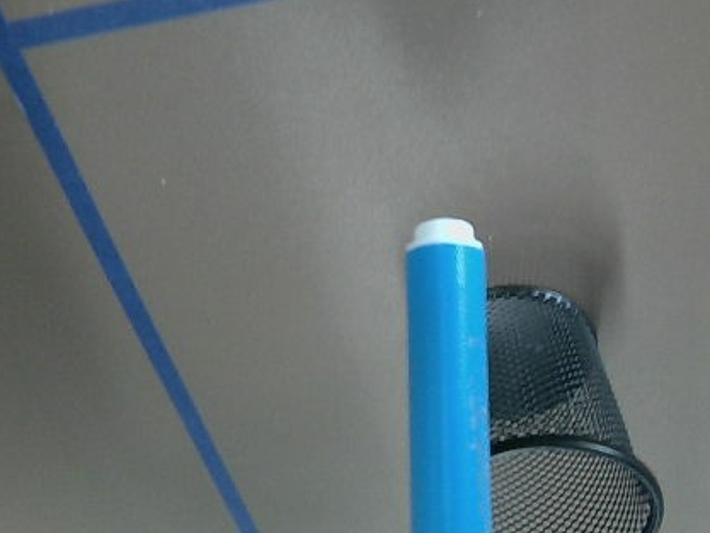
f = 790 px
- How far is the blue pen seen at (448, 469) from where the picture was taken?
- About 0.129 metres from the camera.
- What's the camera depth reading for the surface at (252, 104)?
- Around 0.311 metres.
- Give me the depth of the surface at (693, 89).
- Approximately 0.297 metres.
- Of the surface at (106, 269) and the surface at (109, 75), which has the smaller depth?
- The surface at (109, 75) is nearer.
